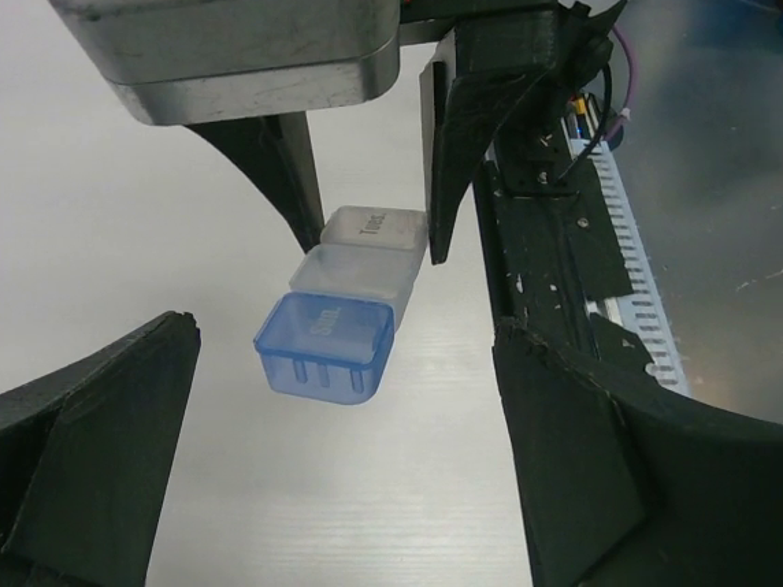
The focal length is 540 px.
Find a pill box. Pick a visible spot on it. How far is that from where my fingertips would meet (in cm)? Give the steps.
Where the fingertips would meet: at (343, 327), depth ≈ 14.9 cm
Pill box: at (322, 346), depth ≈ 16.0 cm
Ahead = object depth - fingertip depth = 16.0 - 14.9 = 1.1 cm
Right of the fingertips ≈ -0.7 cm
Down from the fingertips ≈ 0.7 cm
Straight-line distance = √(ahead² + right² + down²) = √(1.1² + (-0.7)² + 0.7²) = 1.5 cm
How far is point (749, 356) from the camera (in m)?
0.424
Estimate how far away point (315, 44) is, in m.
0.067
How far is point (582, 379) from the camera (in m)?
0.097
